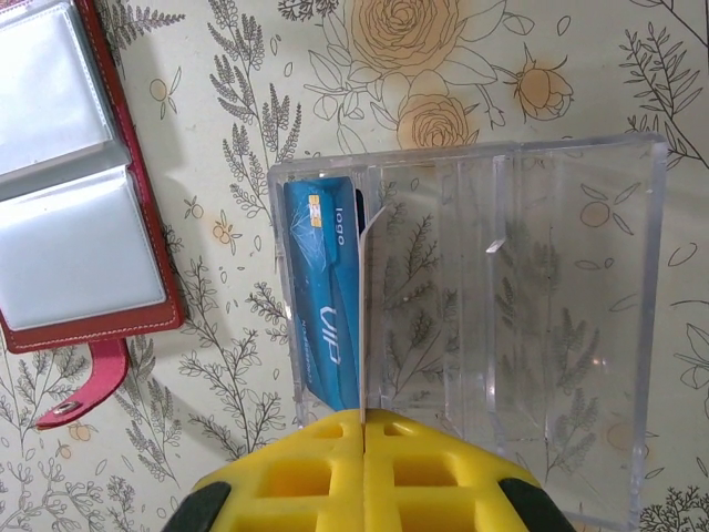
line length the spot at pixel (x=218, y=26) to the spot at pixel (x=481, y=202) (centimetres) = 12.3
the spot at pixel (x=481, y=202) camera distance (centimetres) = 16.2
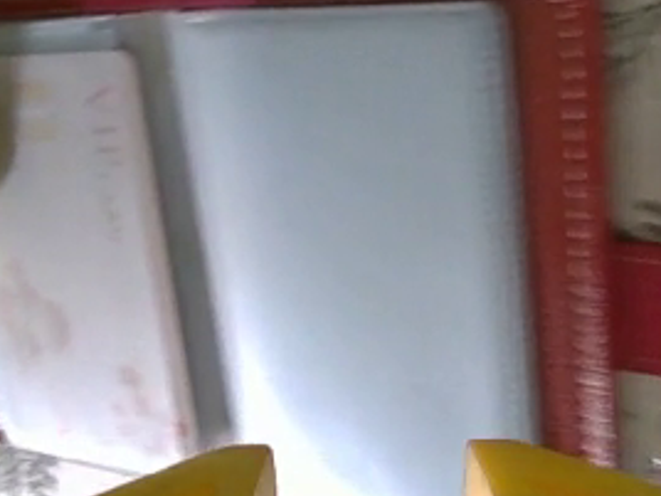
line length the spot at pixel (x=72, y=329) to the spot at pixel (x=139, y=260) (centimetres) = 2.8
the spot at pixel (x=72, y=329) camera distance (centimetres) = 20.3
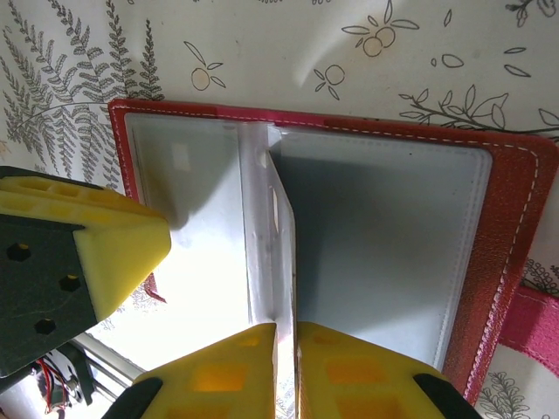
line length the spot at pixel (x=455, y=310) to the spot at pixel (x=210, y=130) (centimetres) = 10.2
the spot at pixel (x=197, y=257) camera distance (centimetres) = 15.8
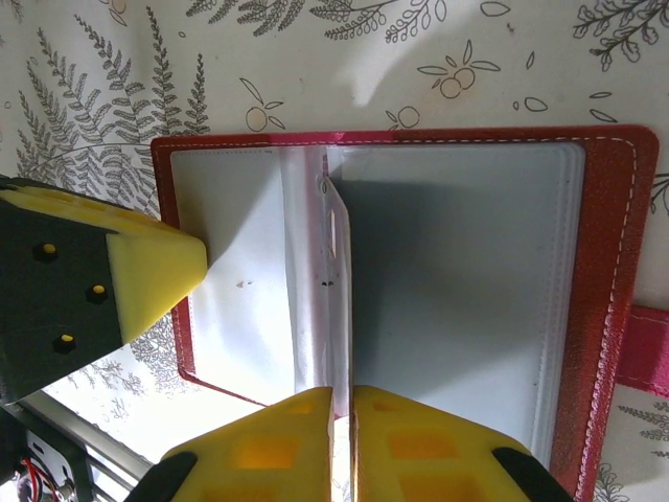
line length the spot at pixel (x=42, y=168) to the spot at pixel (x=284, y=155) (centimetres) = 15.8
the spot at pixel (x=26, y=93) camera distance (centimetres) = 19.5
